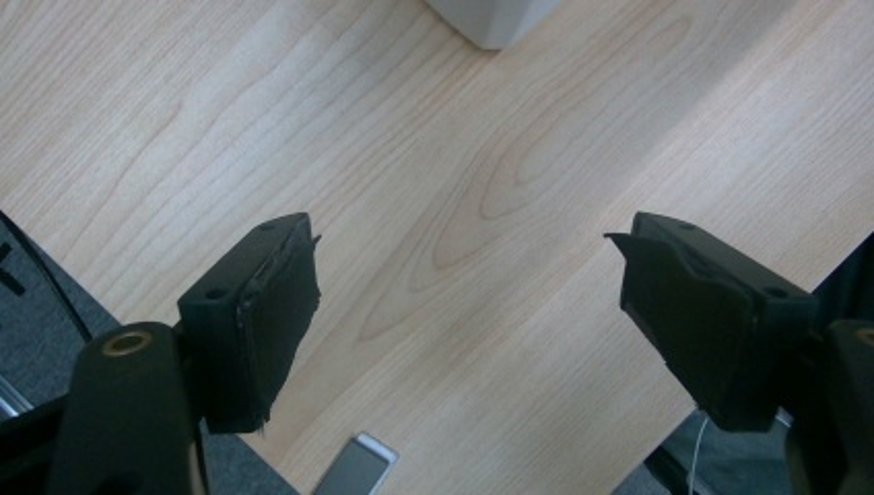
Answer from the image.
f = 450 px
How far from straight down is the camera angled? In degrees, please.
2

